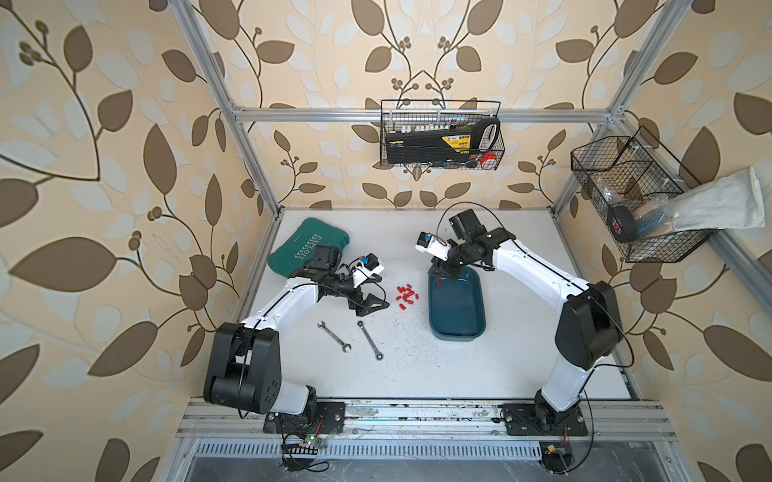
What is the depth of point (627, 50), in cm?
80.6
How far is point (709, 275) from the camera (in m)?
0.65
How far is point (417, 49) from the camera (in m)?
0.81
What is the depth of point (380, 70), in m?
0.85
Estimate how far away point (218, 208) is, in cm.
92.0
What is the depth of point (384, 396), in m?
0.80
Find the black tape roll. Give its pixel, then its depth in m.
(622, 223), 0.679 m
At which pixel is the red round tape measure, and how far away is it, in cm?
(488, 160), 87.8 cm
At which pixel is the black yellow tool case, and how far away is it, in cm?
(459, 143), 84.8 cm
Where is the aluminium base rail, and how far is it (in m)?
(365, 423), 0.756 m
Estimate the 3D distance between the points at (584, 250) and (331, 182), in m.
1.01
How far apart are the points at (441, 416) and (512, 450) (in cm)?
17.8
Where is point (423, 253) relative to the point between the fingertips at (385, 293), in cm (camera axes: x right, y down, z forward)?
10.2, -11.4, -3.4
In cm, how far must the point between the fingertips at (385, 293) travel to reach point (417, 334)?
18.4
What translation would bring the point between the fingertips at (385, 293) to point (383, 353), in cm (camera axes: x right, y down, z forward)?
-0.8, 18.4, 4.5
